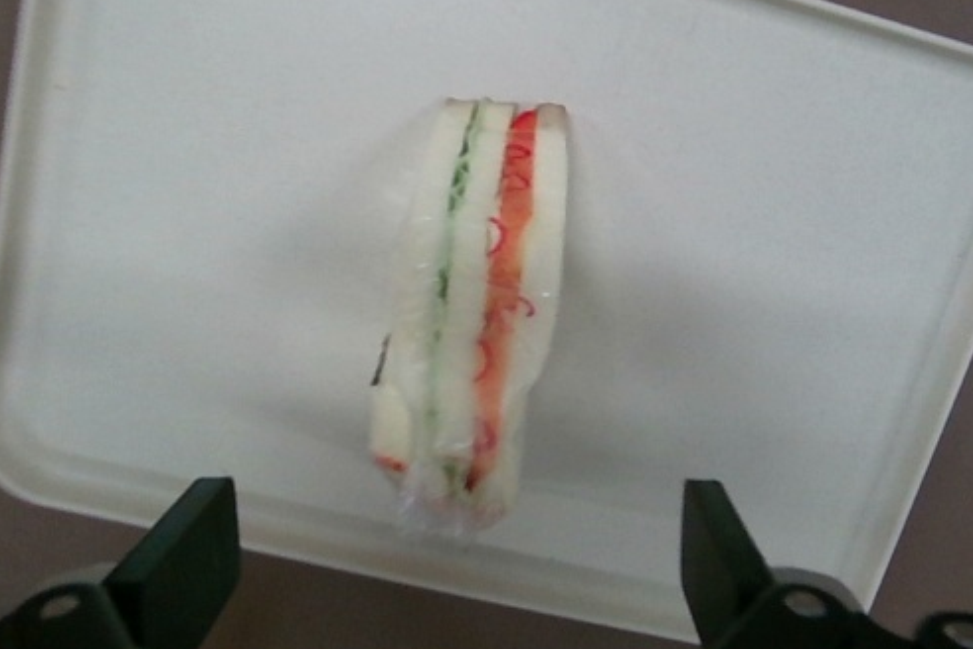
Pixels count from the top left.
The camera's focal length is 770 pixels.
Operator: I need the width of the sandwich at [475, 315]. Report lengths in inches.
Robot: 2.0
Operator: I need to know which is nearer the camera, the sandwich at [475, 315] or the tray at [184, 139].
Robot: sandwich
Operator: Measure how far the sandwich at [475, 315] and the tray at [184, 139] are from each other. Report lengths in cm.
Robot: 14.1
